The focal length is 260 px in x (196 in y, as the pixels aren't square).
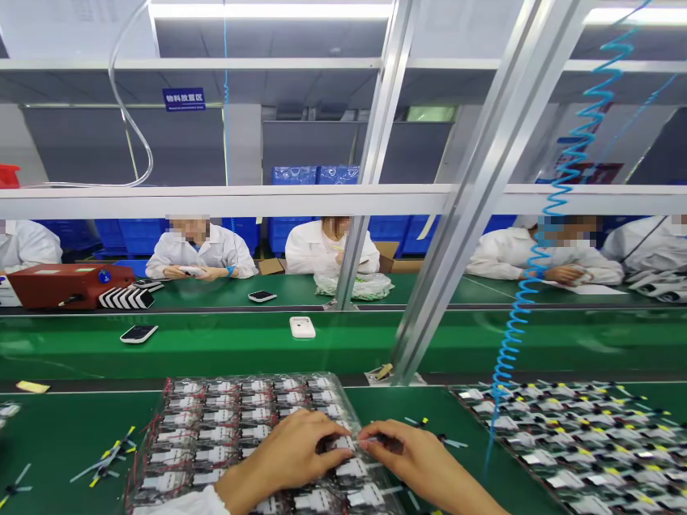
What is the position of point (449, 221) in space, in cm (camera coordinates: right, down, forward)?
(13.7, -6.4, 43.2)

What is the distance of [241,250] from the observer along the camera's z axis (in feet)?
3.531

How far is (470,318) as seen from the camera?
1.798 meters

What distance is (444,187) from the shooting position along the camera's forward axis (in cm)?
43.5

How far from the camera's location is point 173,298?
2.919 feet

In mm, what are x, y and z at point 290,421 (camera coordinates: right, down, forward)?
(-66, 289, 314)

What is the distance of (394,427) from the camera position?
33.8 centimetres

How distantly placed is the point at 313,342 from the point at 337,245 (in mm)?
560

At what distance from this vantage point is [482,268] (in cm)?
149.6

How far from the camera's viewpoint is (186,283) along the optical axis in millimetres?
1005

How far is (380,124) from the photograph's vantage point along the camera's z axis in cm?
64.7

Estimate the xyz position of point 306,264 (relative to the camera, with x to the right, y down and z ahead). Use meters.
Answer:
(-0.175, 0.042, 1.222)

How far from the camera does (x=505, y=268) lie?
1.488 m
